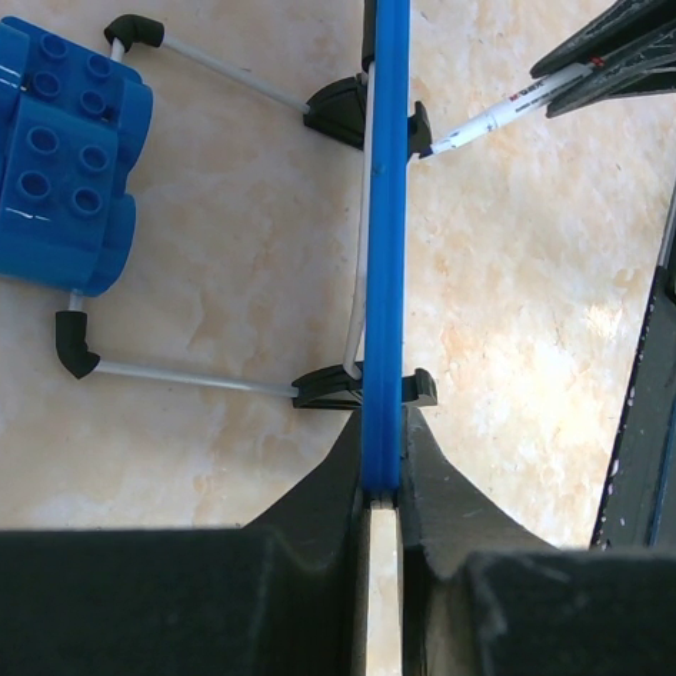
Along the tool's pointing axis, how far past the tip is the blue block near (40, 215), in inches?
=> 3.2 in.
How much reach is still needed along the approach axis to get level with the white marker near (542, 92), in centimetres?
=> 16.7 cm.
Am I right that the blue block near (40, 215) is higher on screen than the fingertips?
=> Yes.
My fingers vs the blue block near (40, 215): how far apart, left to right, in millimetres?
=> Left 115 mm.
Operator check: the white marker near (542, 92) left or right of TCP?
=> Right.
